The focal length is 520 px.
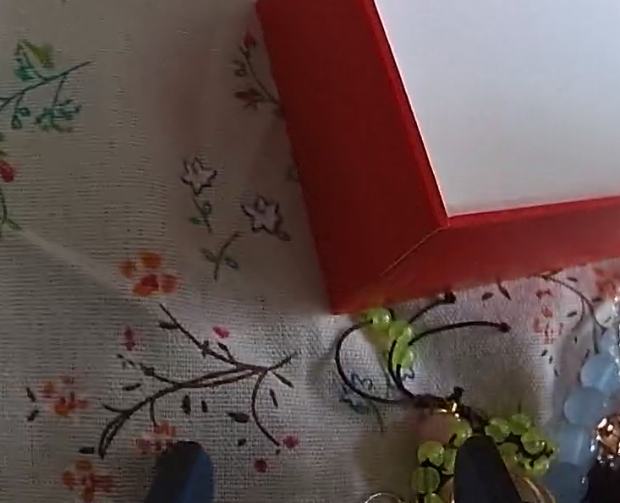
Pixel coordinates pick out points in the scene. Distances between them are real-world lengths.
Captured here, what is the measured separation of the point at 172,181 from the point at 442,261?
65 mm

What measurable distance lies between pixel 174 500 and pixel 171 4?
124 millimetres

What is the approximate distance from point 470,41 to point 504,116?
2.0 cm

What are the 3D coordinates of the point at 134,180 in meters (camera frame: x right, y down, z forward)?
(-0.041, -0.017, 0.139)

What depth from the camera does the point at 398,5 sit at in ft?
0.432

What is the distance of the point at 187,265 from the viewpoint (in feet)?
0.448

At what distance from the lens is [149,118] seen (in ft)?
0.475

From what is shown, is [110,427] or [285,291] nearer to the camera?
[110,427]

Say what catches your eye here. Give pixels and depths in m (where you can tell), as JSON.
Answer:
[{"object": "pale blue bead bracelet", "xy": [601, 433]}, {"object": "open red box", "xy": [559, 72], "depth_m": 0.141}]

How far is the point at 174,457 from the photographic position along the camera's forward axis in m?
0.107

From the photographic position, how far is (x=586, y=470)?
0.148 meters

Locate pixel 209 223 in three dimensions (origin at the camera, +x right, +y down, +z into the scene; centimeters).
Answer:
(-2.3, -0.7, 14.2)

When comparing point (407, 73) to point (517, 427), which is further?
point (517, 427)

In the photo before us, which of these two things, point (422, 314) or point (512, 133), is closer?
point (512, 133)

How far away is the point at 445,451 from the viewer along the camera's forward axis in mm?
138

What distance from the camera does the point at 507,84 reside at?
134 mm

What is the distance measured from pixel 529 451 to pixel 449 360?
32 millimetres

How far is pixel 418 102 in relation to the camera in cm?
12.6
